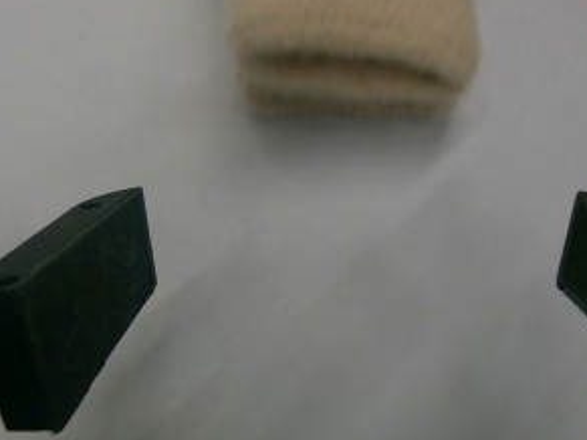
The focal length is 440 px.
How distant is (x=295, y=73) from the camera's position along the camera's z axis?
0.12 meters

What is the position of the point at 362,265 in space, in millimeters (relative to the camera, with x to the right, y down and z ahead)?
(20, 13, 127)

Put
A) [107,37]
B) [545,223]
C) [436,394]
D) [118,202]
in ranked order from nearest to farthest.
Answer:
[118,202]
[436,394]
[545,223]
[107,37]

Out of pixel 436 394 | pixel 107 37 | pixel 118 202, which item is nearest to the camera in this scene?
pixel 118 202

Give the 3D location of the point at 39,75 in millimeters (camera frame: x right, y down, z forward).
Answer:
(-84, -48, 151)

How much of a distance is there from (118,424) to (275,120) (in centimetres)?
9.8

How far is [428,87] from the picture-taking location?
127 mm

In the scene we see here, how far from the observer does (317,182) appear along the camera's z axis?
0.454 feet

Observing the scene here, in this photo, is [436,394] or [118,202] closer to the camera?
[118,202]

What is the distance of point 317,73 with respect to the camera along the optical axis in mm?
123

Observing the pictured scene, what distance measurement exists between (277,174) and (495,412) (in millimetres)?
92

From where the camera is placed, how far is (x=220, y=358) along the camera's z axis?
116 mm

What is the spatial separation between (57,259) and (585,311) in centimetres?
9.1

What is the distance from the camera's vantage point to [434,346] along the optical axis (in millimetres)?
118

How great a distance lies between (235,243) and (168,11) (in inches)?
3.81

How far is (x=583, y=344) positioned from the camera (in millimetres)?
119

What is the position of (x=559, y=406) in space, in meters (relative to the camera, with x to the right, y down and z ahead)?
(0.072, 0.050, 0.112)

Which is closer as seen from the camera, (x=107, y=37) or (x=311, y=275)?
(x=311, y=275)

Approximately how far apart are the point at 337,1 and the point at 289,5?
0.01 meters

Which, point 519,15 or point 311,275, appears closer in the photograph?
point 311,275

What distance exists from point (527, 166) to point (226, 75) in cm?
10.8

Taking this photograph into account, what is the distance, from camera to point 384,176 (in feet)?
0.46

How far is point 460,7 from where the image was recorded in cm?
12.3
